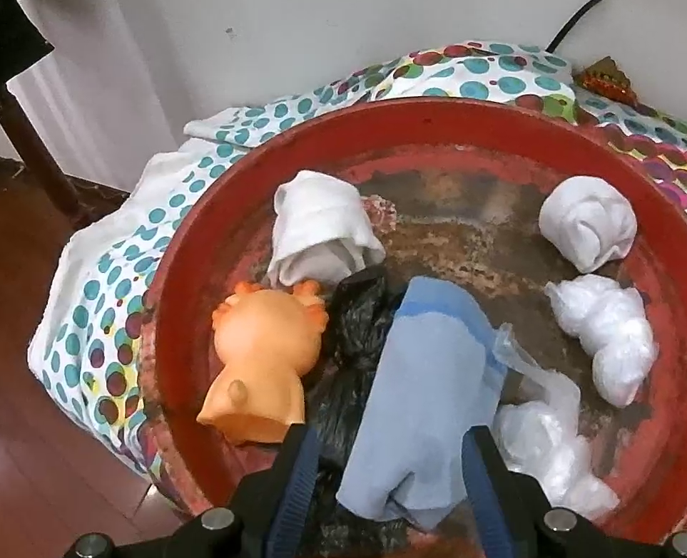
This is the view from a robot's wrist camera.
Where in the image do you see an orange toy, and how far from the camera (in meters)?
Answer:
(260, 361), 0.184 m
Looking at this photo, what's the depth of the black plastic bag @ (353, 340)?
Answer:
0.200 m.
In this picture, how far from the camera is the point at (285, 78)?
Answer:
0.588 m.
